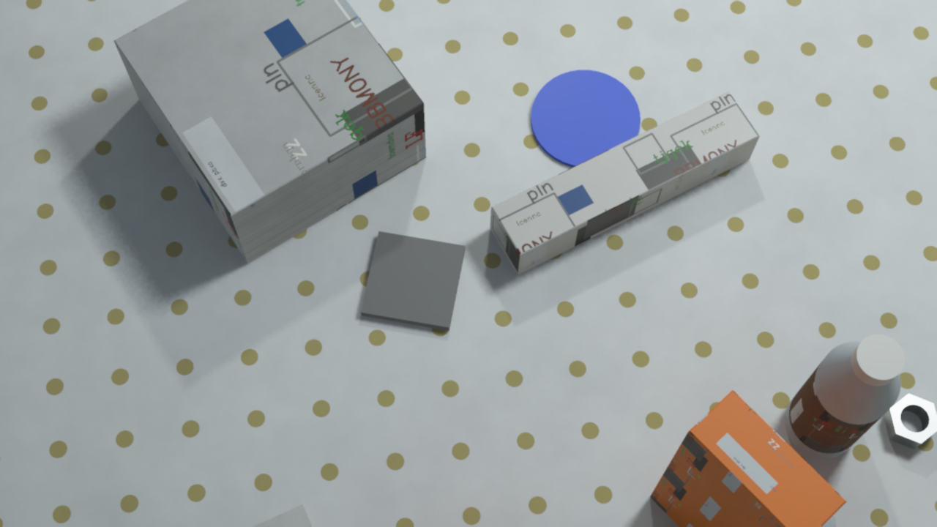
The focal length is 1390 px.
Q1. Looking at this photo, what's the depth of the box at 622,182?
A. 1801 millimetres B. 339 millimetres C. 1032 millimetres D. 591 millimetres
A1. C.

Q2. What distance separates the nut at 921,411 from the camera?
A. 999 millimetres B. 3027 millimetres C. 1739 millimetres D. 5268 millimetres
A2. A.

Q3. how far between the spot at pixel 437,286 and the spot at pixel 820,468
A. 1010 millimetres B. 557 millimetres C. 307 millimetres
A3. C.

